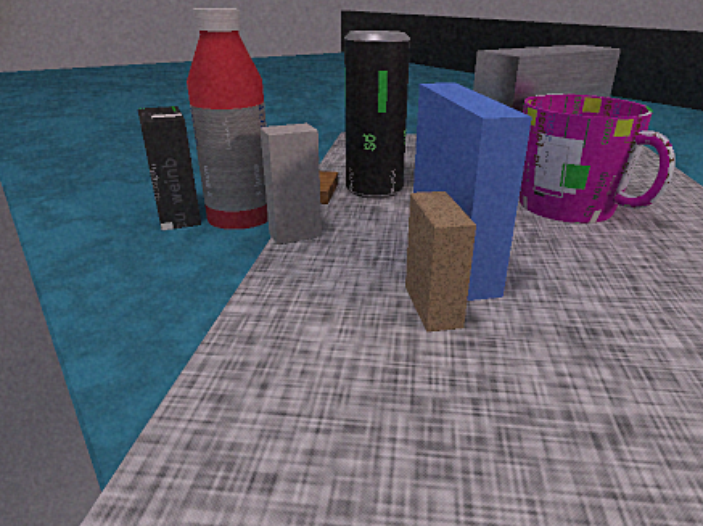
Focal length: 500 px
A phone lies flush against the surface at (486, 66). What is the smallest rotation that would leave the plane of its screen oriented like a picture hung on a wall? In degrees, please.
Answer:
0
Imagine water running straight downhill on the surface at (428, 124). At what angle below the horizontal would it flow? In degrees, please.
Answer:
90
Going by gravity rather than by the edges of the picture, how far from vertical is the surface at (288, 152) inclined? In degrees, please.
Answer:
0
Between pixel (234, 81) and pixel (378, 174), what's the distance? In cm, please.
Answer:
14.4
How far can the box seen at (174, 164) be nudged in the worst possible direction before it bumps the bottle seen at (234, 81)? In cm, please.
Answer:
0.5
